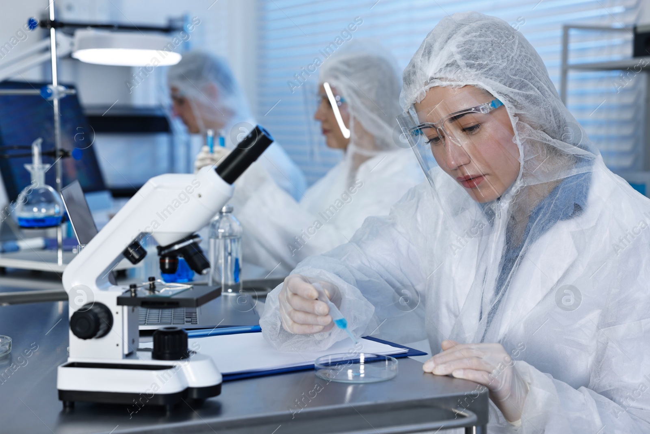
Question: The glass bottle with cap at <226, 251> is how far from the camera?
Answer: 196.1 centimetres

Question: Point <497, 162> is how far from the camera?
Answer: 152.0 centimetres

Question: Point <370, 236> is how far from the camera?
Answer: 173.3 centimetres

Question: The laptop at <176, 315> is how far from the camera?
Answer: 163.2 centimetres

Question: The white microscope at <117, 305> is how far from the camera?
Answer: 121.8 centimetres

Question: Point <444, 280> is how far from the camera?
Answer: 163.9 centimetres

